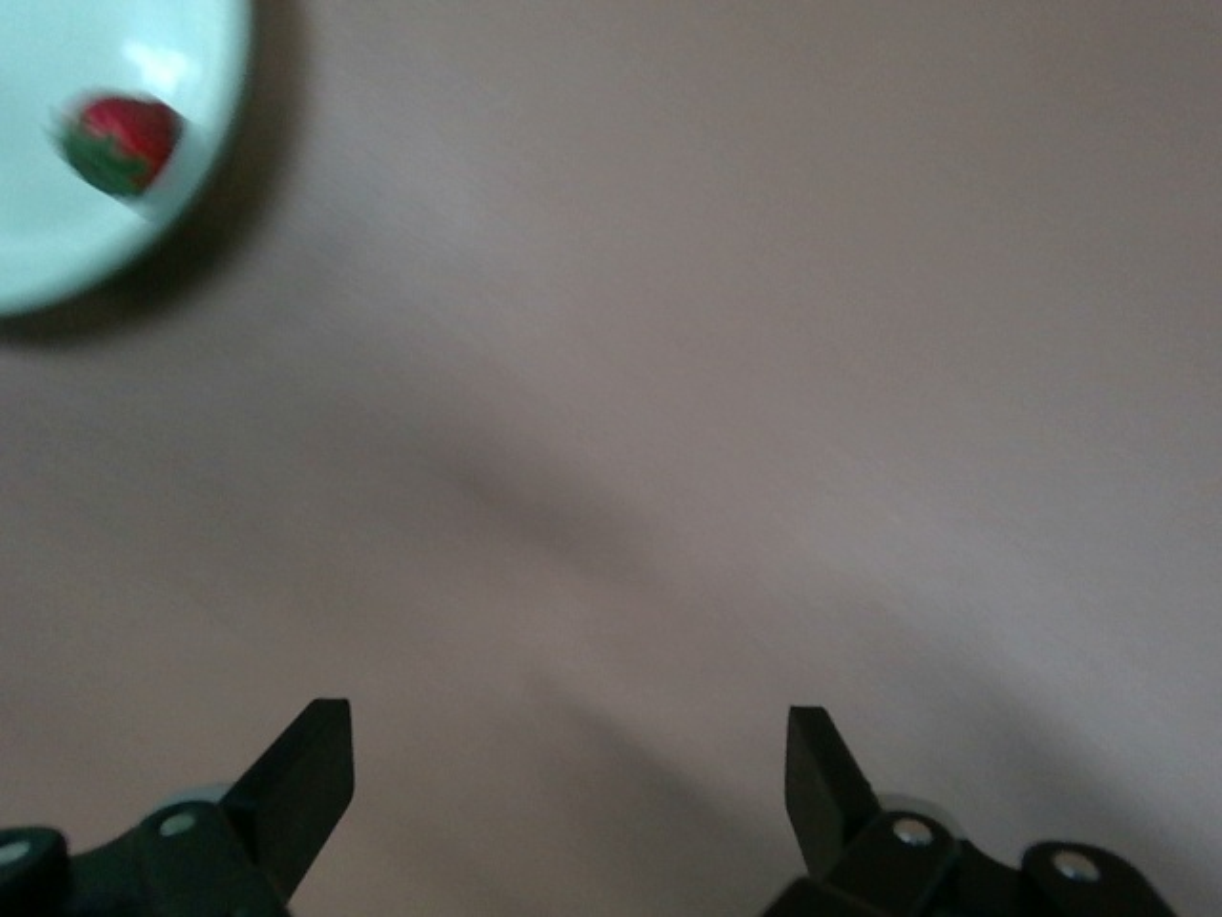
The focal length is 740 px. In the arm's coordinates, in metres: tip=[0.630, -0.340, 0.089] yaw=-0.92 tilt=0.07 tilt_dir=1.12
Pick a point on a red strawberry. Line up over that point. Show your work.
Red strawberry: pixel (121, 138)
Spot straight below the gripper: (597, 638)
Error right in the image ≈ -0.144 m
Error up in the image ≈ 0.165 m
Image right, in the arm's axes = (cos(yaw), sin(yaw)) = (cos(-0.92), sin(-0.92)) = (0.606, -0.796)
Image up, in the arm's axes = (-sin(yaw), cos(yaw)) = (0.796, 0.606)
Move = error right · image right + error up · image up = -0.144 · (0.606, -0.796) + 0.165 · (0.796, 0.606) = (0.044, 0.215) m
Target = tip + move = (0.630, -0.340) + (0.044, 0.215) = (0.674, -0.125) m
Distance to move = √(0.044² + 0.215²) = 0.219 m
Lined up already (within 0.02 m)? 0.219 ≥ 0.02, so no
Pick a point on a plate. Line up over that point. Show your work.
Plate: pixel (180, 52)
Spot straight below the gripper: (597, 638)
Error right in the image ≈ -0.137 m
Error up in the image ≈ 0.203 m
Image right, in the arm's axes = (cos(yaw), sin(yaw)) = (cos(-0.92), sin(-0.92)) = (0.606, -0.796)
Image up, in the arm's axes = (-sin(yaw), cos(yaw)) = (0.796, 0.606)
Move = error right · image right + error up · image up = -0.137 · (0.606, -0.796) + 0.203 · (0.796, 0.606) = (0.079, 0.232) m
Target = tip + move = (0.630, -0.340) + (0.079, 0.232) = (0.709, -0.108) m
Distance to move = √(0.079² + 0.232²) = 0.245 m
Lined up already (within 0.02 m)? 0.245 ≥ 0.02, so no
